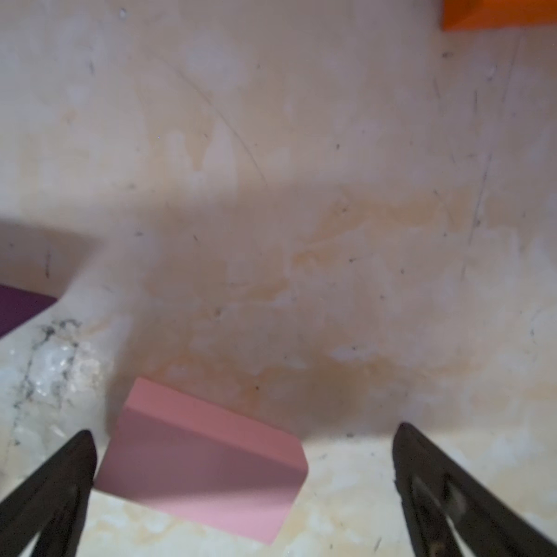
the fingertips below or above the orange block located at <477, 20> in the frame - Below
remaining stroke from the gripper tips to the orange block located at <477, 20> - 44 millimetres
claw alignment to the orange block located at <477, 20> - Right by 65 millimetres, then up by 108 millimetres
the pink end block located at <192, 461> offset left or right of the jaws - Left by 14 millimetres
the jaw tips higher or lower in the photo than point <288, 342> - Lower
